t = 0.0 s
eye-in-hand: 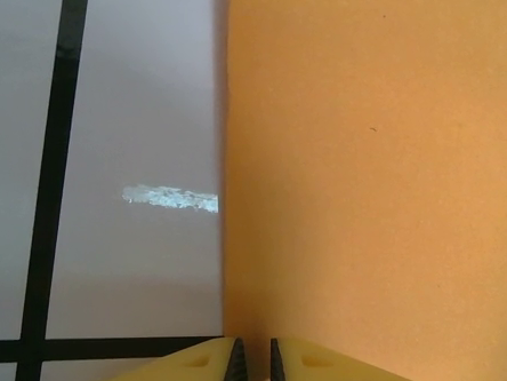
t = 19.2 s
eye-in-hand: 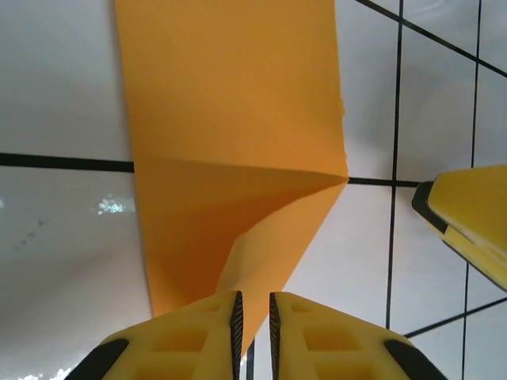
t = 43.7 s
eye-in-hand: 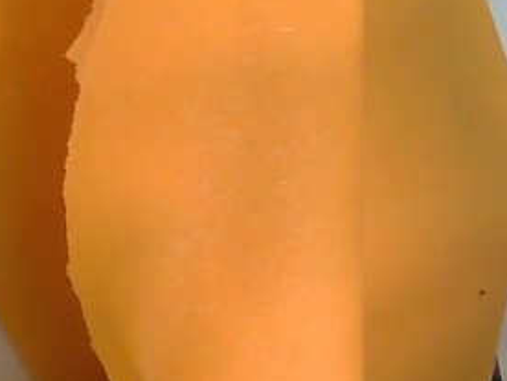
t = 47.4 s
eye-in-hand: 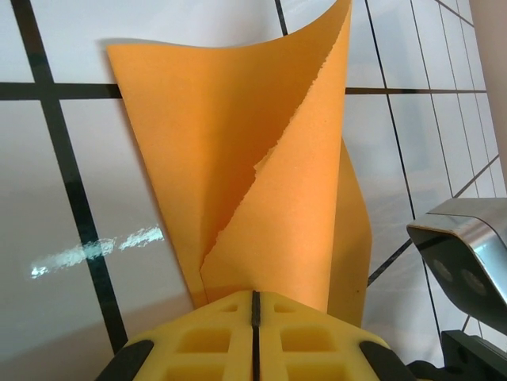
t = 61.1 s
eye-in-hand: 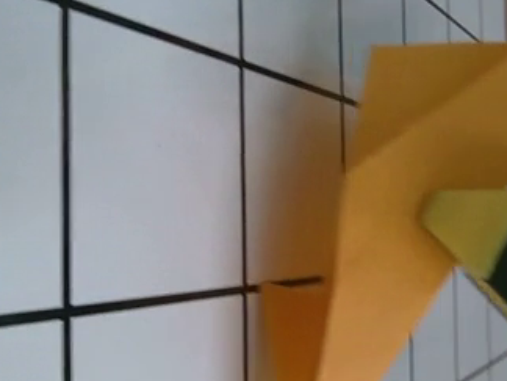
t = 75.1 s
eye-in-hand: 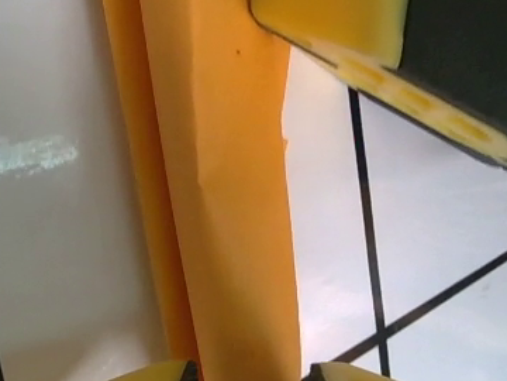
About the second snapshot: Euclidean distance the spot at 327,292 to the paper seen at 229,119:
10.3 centimetres.
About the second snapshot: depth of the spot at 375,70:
17.9 centimetres.
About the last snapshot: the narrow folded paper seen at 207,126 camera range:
10.5 centimetres.
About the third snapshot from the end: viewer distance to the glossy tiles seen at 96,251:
7.6 centimetres.
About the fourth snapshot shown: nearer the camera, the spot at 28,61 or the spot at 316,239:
The spot at 28,61.
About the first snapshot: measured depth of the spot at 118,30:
7.7 centimetres.
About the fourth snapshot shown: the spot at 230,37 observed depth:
11.6 centimetres.
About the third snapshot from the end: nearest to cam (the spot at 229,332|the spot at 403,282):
The spot at 229,332.
